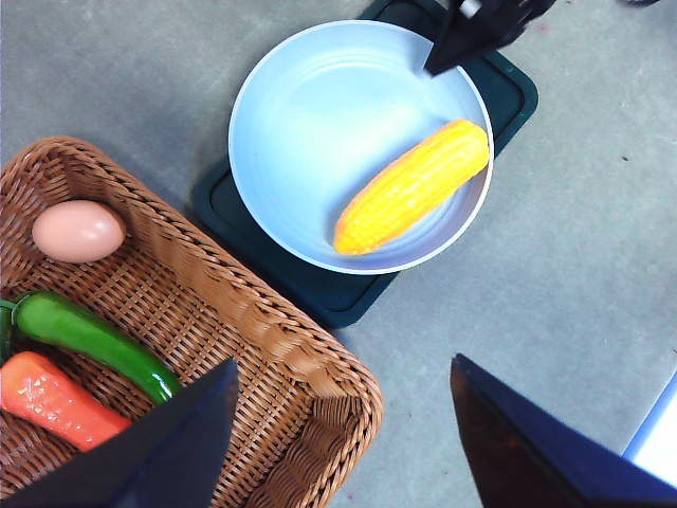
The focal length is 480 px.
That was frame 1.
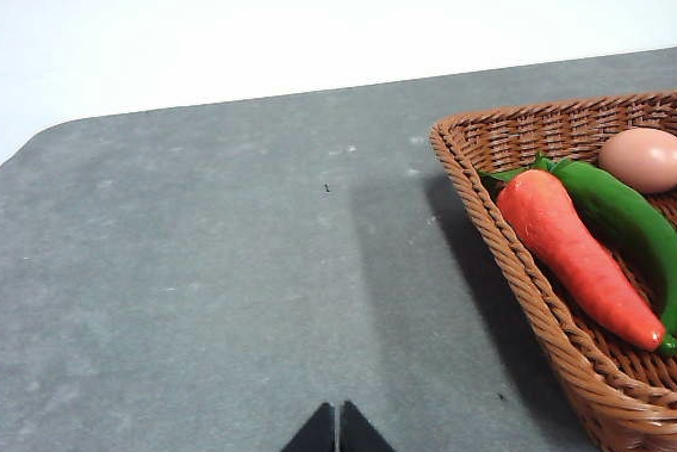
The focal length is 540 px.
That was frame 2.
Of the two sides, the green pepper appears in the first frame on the left.
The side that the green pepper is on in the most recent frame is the right.
